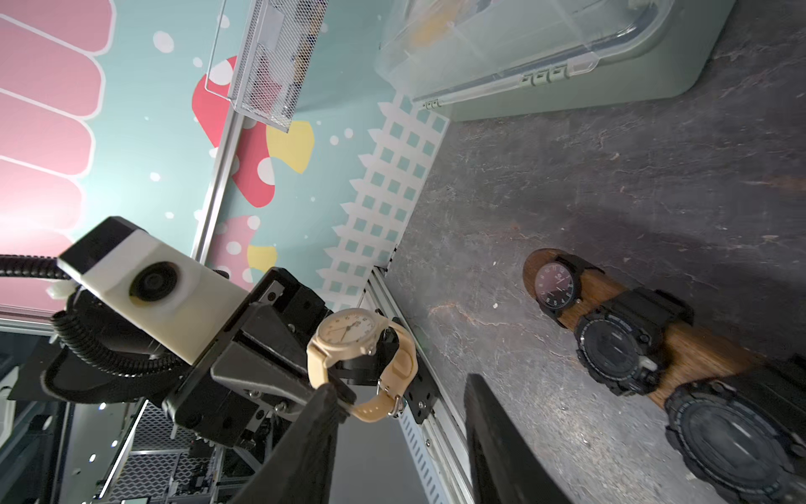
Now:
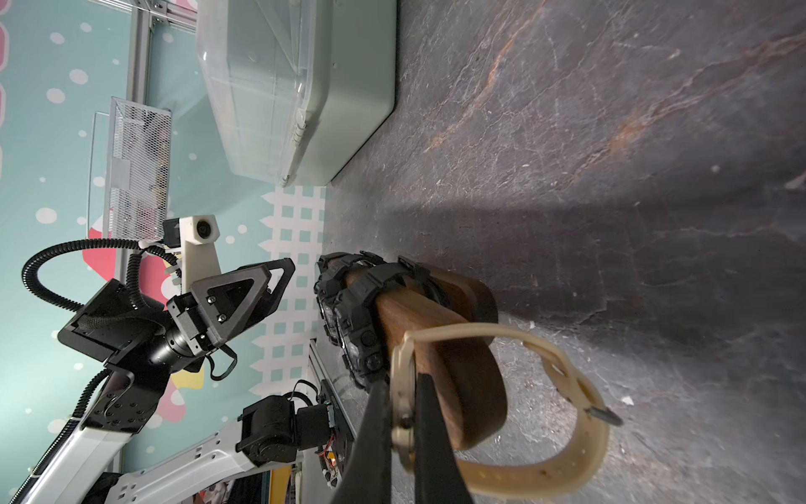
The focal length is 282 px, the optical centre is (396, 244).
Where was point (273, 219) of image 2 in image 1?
[380, 133]
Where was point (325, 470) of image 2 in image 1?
hidden
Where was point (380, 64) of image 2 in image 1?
[711, 26]
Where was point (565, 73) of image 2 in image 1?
out of view
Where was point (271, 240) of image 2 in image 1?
[372, 155]
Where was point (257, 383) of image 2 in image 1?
[318, 288]
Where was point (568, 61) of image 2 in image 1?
out of view
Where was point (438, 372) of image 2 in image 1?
moved
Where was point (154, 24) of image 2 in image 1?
out of view
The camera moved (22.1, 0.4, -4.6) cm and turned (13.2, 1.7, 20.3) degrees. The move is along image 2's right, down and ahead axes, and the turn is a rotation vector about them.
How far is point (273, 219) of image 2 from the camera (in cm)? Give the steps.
Match in image 1: (380, 133)
Lens distortion: small, but non-square pixels can throw off triangulation
Depth ≈ 76.5 cm
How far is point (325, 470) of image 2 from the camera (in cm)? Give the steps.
Match in image 1: hidden, so can't triangulate
Depth ≈ 54.4 cm
